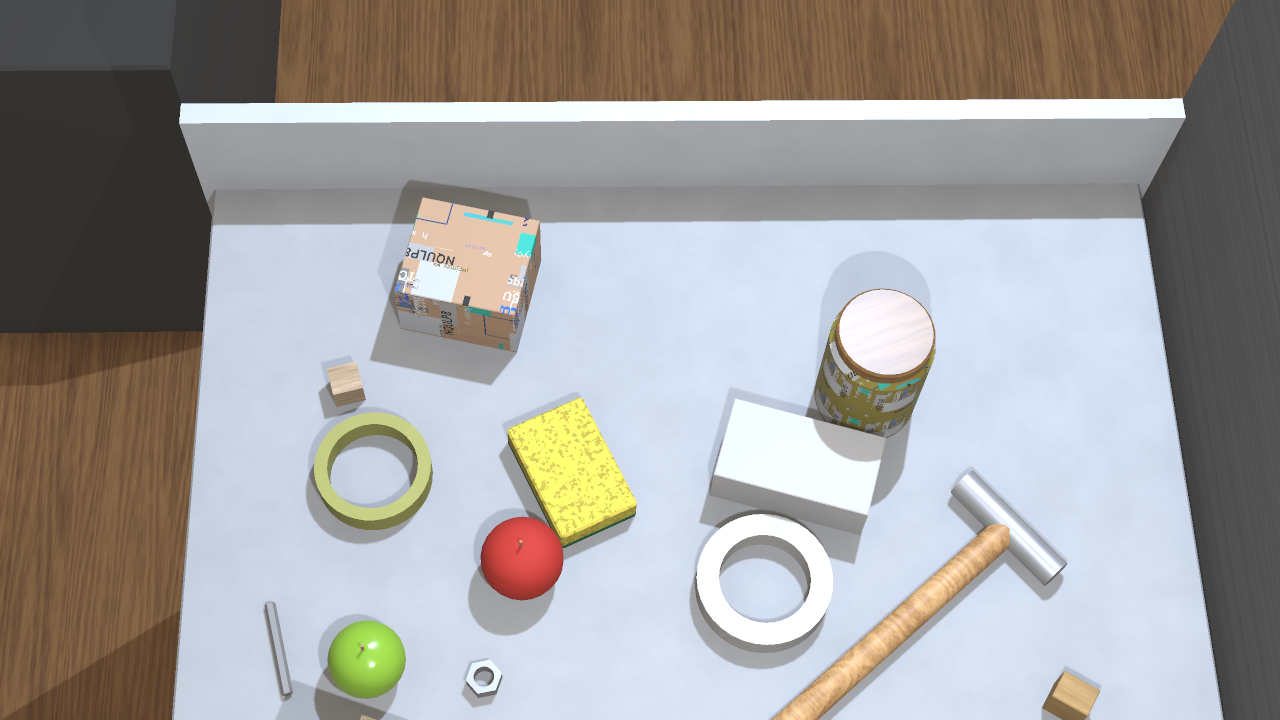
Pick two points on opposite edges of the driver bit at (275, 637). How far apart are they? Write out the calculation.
Physical size ≈ 7.9 cm
Endpoints: (269, 602), (287, 695)
Size in pixels = √((287 - 269)² + (695 - 602)²) = 95 px
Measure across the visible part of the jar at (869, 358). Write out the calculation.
Physical size ≈ 8.5 cm
Endpoints: (826, 346), (927, 374)
Size in pixels = √((927 - 826)² + (374 - 346)²) = 105 px
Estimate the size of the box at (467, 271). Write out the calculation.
Physical size ≈ 11.6 cm
Endpoints: (454, 339), (481, 209)
Size in pixels = √((481 - 454)² + (339 - 209)²) = 133 px
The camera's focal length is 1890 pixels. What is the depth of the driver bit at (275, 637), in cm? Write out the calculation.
Distance from the camera = focal length × physical size / size in pixels = 1890 × 7.9 / 95 = 157.2 cm
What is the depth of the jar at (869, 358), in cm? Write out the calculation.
Distance from the camera = focal length × physical size / size in pixels = 1890 × 8.5 / 105 = 153.0 cm
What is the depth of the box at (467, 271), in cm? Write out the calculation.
Distance from the camera = focal length × physical size / size in pixels = 1890 × 11.6 / 133 = 164.8 cm
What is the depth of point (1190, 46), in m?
2.95
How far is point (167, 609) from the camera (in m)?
2.52
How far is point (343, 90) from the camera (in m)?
2.87
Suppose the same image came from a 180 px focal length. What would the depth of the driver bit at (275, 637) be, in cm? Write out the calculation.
Distance from the camera = focal length × physical size / size in pixels = 180 × 7.9 / 95 = 15.0 cm
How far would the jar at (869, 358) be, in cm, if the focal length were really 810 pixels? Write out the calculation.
Distance from the camera = focal length × physical size / size in pixels = 810 × 8.5 / 105 = 65.6 cm
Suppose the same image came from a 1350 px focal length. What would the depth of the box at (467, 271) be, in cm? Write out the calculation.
Distance from the camera = focal length × physical size / size in pixels = 1350 × 11.6 / 133 = 117.7 cm
